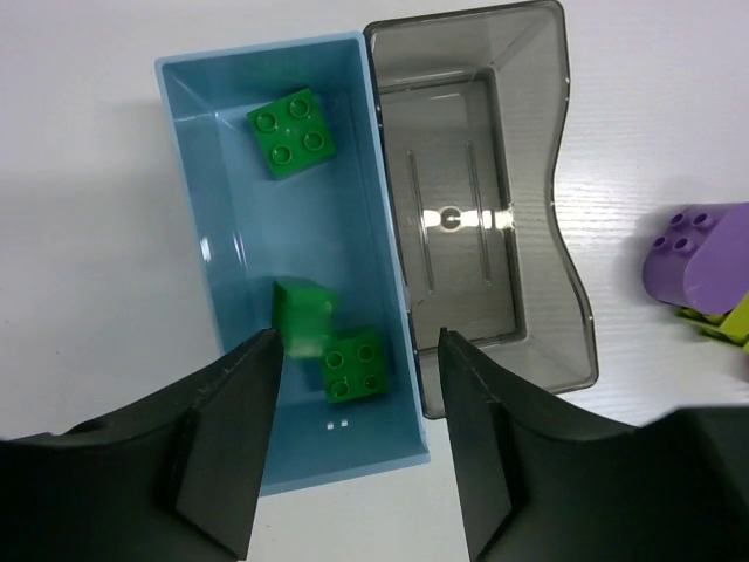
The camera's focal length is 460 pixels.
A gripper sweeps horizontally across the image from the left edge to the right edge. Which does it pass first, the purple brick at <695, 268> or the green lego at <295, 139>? The green lego
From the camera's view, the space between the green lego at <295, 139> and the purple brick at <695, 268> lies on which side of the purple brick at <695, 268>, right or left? Left
